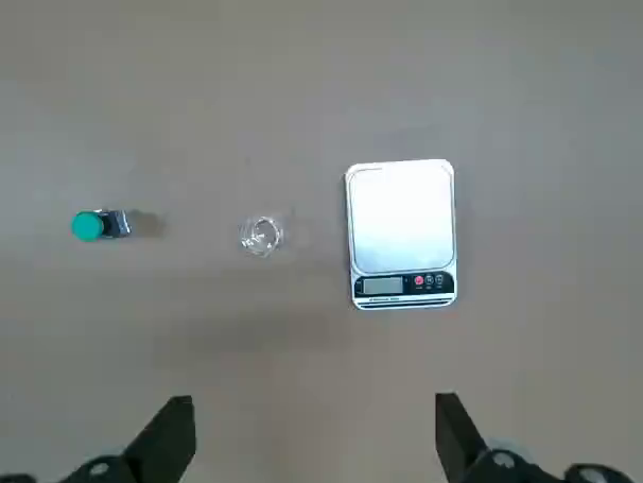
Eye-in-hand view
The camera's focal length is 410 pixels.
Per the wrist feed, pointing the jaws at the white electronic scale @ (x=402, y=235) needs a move up.
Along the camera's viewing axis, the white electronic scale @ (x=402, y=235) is fifty-six centimetres out.
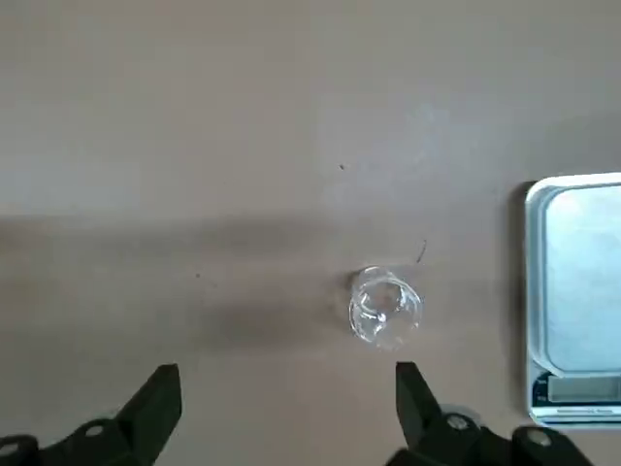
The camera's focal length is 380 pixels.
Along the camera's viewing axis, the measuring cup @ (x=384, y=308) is thirty-two centimetres out.
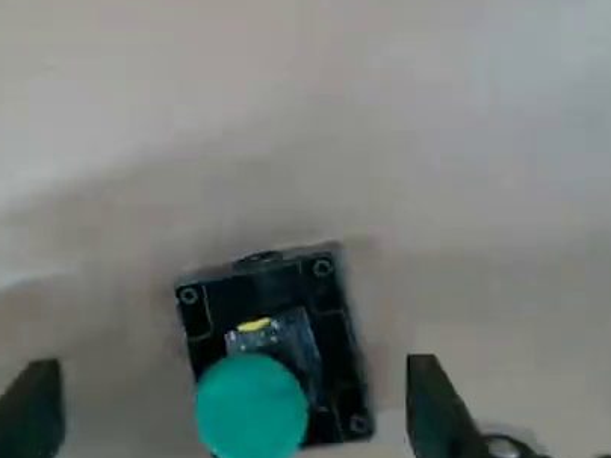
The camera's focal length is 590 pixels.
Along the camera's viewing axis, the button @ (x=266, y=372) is twenty centimetres out.
